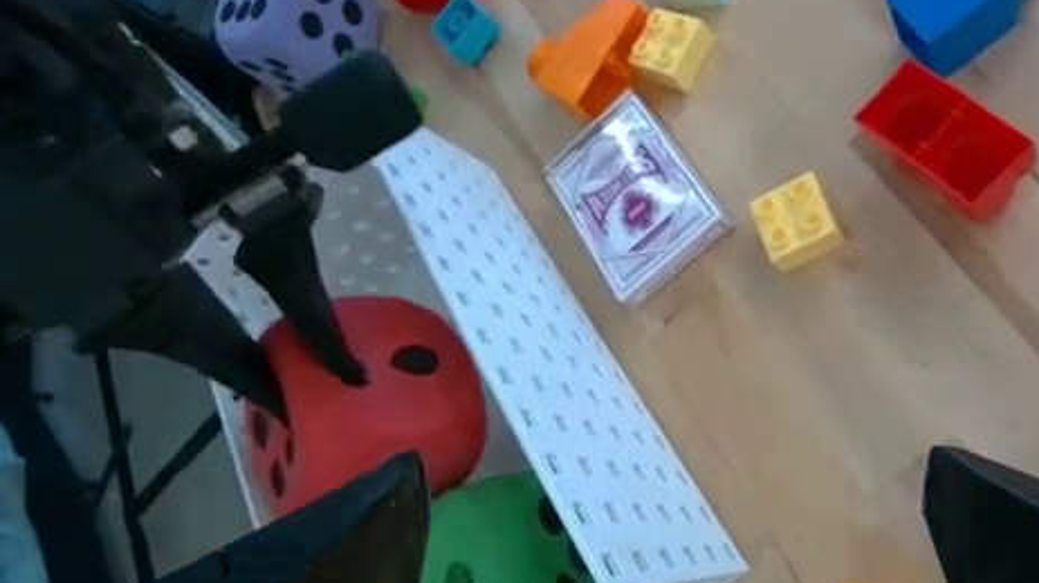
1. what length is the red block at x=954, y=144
The length of the red block at x=954, y=144 is about 6.5 cm.
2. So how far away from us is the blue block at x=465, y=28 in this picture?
The distance between the camera and the blue block at x=465, y=28 comes out to 45.3 cm.
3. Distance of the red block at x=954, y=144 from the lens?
The red block at x=954, y=144 lies at roughly 28.1 cm from the camera.
